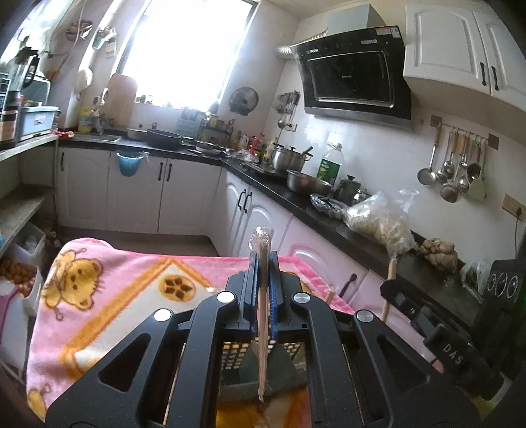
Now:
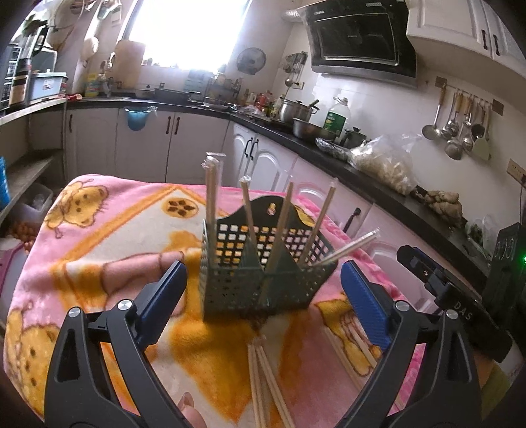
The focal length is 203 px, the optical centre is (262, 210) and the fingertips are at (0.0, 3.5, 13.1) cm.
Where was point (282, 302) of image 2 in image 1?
[282, 385]
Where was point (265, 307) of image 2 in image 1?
[267, 391]
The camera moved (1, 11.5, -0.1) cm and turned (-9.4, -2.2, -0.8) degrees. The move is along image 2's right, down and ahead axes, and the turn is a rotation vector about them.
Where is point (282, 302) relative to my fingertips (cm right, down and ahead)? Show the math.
Match in image 1: (282, 385)
Lens distortion: too large to triangulate
Estimated depth ~ 28.0 cm
Right of the camera ~ 3.0 cm
Down from the camera ~ 13.8 cm
From the fingertips = (right, down, depth) - fingertips = (3.0, 13.8, 28.0) - (0.0, 3.5, 13.1) = (3.0, 10.3, 14.9) cm
Between the fingers? no
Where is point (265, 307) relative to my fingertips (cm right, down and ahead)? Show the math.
Match in image 1: (267, 391)
Lens distortion: too large to triangulate
Estimated depth ~ 27.5 cm
Right of the camera ~ 0.4 cm
Down from the camera ~ 14.4 cm
From the fingertips = (right, down, depth) - fingertips = (0.4, 14.4, 27.5) - (0.0, 3.5, 13.1) = (0.4, 10.9, 14.4) cm
Between the fingers? no
